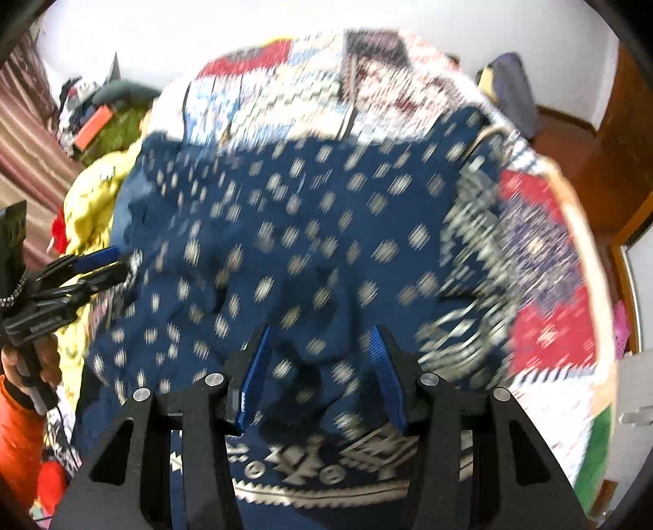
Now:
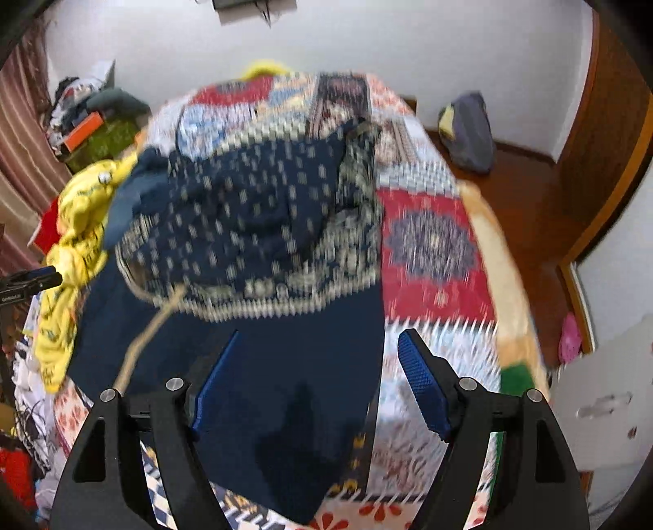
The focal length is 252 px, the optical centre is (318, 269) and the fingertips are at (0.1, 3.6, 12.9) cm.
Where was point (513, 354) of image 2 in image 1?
[604, 398]
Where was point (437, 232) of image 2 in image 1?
[538, 236]
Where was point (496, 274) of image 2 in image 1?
[595, 287]
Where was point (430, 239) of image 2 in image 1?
[531, 244]
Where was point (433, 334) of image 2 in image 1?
[534, 390]
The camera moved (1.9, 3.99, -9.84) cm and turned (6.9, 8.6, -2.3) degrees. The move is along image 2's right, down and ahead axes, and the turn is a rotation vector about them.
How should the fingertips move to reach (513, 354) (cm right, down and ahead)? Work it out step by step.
Same point in image 1: (604, 398)
Lens distortion: too large to triangulate
Depth by eye ≈ 19.8 cm
Right of the camera ≈ 20.8 cm
Down from the camera ≈ 9.1 cm
Offset = (right, down, depth) - fingertips = (20.8, 9.1, 19.8) - (0.1, 3.6, 12.9) = (20.7, 5.5, 6.9) cm
Is that point where the fingertips would close? no
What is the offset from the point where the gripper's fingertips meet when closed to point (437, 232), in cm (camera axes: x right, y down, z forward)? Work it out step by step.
Same point in image 1: (538, 236)
Lens distortion: too large to triangulate
Depth by eye ≈ 28.5 cm
Right of the camera ≈ 14.7 cm
Down from the camera ≈ -4.5 cm
Offset = (right, down, depth) - fingertips = (14.7, -4.5, 28.5) - (0.1, 3.6, 12.9) = (14.6, -8.1, 15.6) cm
Is that point where the fingertips would close? no
